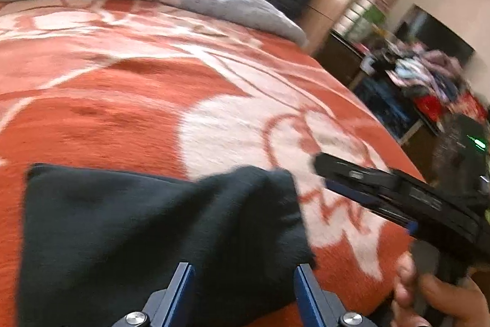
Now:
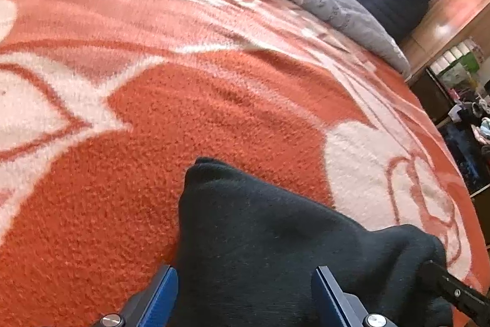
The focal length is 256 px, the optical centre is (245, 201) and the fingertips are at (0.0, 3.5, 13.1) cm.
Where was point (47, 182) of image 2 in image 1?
out of view
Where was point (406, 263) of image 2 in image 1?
[223, 201]
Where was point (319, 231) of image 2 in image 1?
[109, 192]
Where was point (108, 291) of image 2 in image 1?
out of view
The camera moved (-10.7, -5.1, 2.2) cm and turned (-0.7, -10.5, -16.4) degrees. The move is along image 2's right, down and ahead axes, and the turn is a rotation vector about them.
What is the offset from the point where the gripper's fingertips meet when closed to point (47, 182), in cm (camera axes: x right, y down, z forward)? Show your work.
In image 1: out of view, so can't triangulate
Depth: about 16.6 cm
Right of the camera: about -16.5 cm
Down from the camera: about -1.6 cm
From the fingertips = (right, down, depth) - fingertips = (-16.5, -1.6, 16.6) - (0.0, 3.5, 13.1) = (-16.5, -5.1, 3.5) cm
Would the fingertips close on that exact spot? no
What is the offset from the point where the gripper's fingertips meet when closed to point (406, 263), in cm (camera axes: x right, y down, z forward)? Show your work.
In image 1: (223, 201)
Lens distortion: too large to triangulate
Depth: about 16.3 cm
Right of the camera: about 12.3 cm
Down from the camera: about 4.7 cm
From the fingertips = (right, down, depth) - fingertips = (12.3, 4.7, 16.3) - (0.0, 3.5, 13.1) = (12.3, 1.2, 3.2) cm
Would the fingertips close on that exact spot? no
